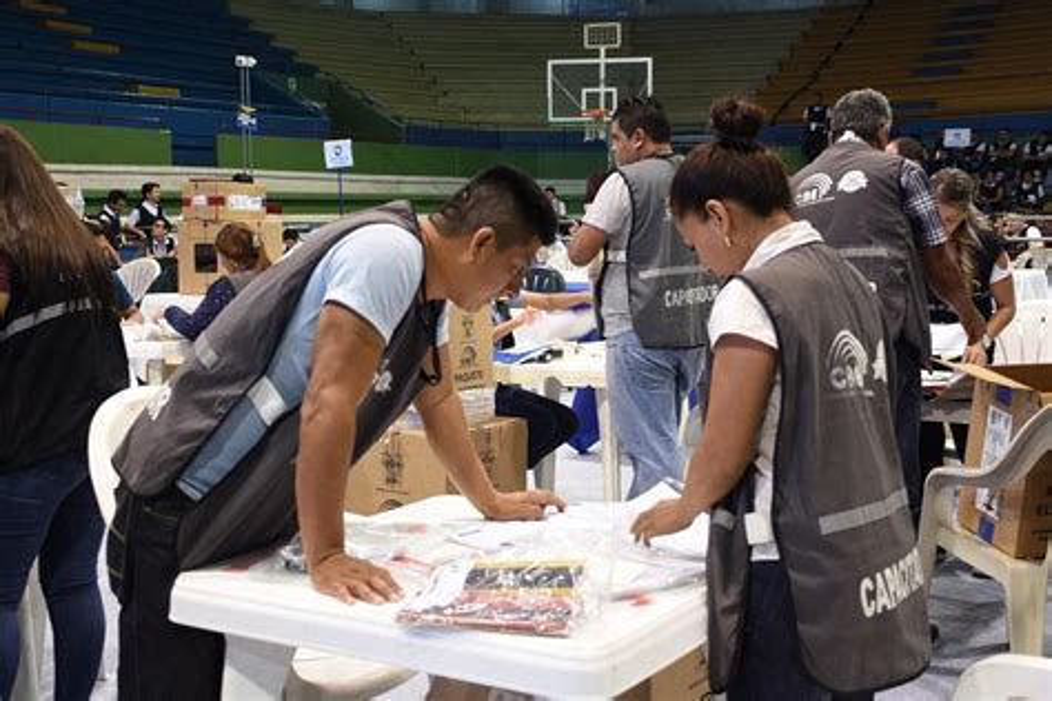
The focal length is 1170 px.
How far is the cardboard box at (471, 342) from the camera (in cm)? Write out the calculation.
Opposite edges: (458, 307), (460, 389)
Real size ~ 24.8 cm
Apparent size = sqrt((460 - 458)**2 + (389 - 307)**2) = 82 px
Depth = focal length * real size / apparent size = 1170 * 24.8 / 82 = 353.9 cm
